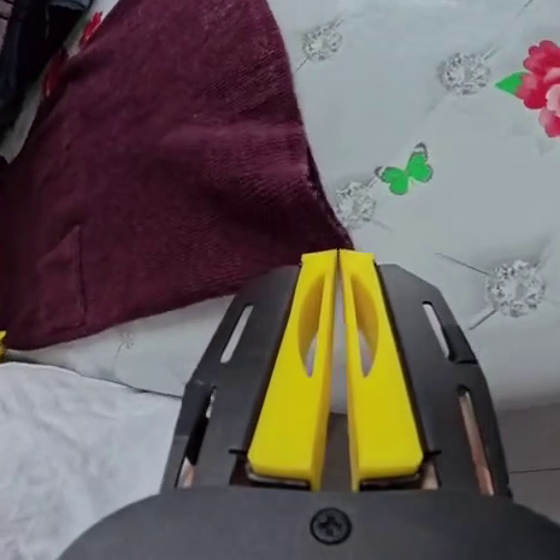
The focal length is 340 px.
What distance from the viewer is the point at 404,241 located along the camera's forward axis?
20.3cm

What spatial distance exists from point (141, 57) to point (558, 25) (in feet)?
1.397

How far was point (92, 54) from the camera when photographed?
16.48 inches

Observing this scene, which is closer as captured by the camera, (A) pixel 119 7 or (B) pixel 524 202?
(B) pixel 524 202

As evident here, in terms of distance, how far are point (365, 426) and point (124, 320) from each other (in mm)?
353

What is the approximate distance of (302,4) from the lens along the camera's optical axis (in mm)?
233

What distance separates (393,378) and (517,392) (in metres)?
0.160

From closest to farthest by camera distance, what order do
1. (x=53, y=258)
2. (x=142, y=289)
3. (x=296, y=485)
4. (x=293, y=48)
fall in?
(x=296, y=485), (x=293, y=48), (x=142, y=289), (x=53, y=258)

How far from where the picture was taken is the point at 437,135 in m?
0.187

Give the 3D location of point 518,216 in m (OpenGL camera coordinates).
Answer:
(0.138, 0.036, -0.164)

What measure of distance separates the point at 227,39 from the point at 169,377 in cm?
33.7

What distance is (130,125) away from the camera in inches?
13.98

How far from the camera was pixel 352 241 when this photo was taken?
22.1cm

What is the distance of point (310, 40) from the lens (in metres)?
0.232

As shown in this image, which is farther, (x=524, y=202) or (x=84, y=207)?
(x=84, y=207)

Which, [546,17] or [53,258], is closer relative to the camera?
[546,17]

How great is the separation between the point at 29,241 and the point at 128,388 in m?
0.402

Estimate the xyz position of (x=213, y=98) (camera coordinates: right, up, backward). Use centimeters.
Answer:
(-6.4, 16.3, -28.2)

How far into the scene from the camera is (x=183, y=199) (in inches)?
12.00

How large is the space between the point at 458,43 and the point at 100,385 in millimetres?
517

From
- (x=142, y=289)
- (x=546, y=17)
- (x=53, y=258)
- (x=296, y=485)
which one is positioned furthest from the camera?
(x=53, y=258)

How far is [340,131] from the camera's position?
22.3 centimetres

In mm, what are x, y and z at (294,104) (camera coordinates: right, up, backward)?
(8, 134, -239)
